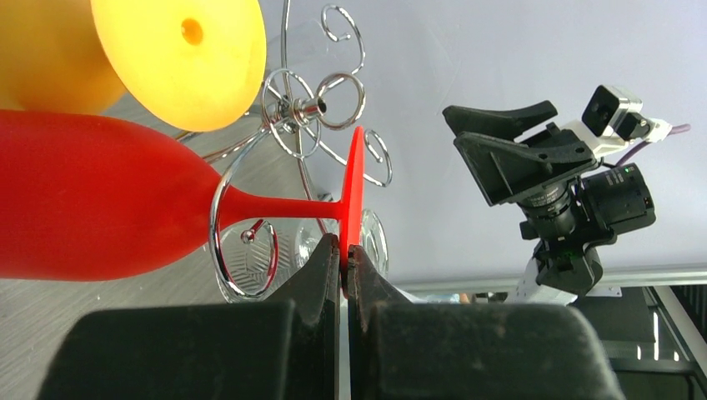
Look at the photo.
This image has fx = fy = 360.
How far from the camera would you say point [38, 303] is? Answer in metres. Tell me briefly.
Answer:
From the lens, point [38, 303] is about 0.352 metres away.
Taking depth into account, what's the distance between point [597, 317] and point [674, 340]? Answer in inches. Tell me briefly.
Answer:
The direct distance between point [597, 317] and point [674, 340] works out to 177.3 inches.
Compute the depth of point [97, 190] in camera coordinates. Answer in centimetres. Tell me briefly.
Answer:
Measured from the camera, point [97, 190] is 12.6 centimetres away.
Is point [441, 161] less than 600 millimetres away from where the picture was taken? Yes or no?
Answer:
no
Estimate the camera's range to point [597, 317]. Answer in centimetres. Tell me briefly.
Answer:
The estimated depth of point [597, 317] from the camera is 87.5 centimetres.
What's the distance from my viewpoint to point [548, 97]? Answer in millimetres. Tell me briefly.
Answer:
The estimated depth of point [548, 97] from the camera is 663 millimetres.
